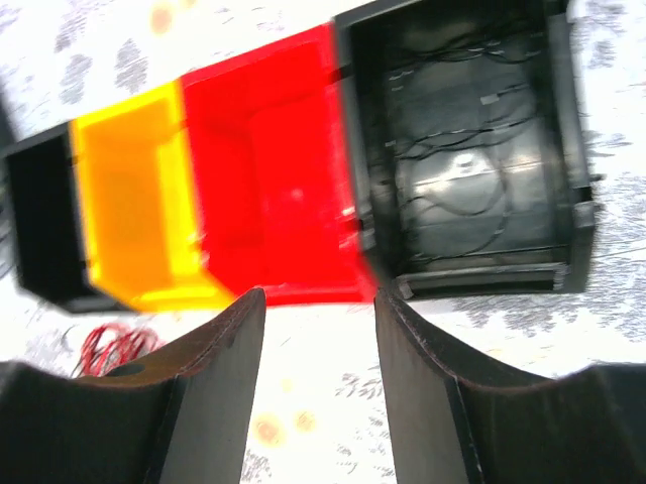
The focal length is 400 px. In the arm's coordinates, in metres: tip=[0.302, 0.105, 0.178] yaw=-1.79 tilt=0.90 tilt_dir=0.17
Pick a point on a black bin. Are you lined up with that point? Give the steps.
Black bin: pixel (476, 204)
Going straight down, the gripper lands at: (415, 261)
Gap right in the image ≈ 0.040 m
Gap up in the image ≈ 0.042 m
Image right, in the arm's axes = (cos(yaw), sin(yaw)) = (cos(-1.79), sin(-1.79)) = (-0.217, -0.976)
Image up, in the arm's axes = (-sin(yaw), cos(yaw)) = (0.976, -0.217)
Move = gap right · image right + gap up · image up = 0.040 · (-0.217, -0.976) + 0.042 · (0.976, -0.217) = (0.032, -0.048) m
New position = tip + move = (0.302, 0.105) + (0.032, -0.048) = (0.334, 0.057) m
Distance to move = √(0.032² + (-0.048)²) = 0.058 m
Lined up (within 0.02 m)? 0.058 ≥ 0.02, so no
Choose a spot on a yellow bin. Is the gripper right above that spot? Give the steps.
Yellow bin: pixel (131, 145)
Going straight down, the gripper lands at: (415, 261)
Gap right in the image ≈ -0.261 m
Gap up in the image ≈ 0.100 m
Image right, in the arm's axes = (cos(yaw), sin(yaw)) = (cos(-1.79), sin(-1.79)) = (-0.217, -0.976)
Image up, in the arm's axes = (-sin(yaw), cos(yaw)) = (0.976, -0.217)
Move = gap right · image right + gap up · image up = -0.261 · (-0.217, -0.976) + 0.100 · (0.976, -0.217) = (0.154, 0.233) m
New position = tip + move = (0.302, 0.105) + (0.154, 0.233) = (0.456, 0.338) m
Distance to move = √(0.154² + 0.233²) = 0.279 m
Lined up (within 0.02 m)? 0.279 ≥ 0.02, so no
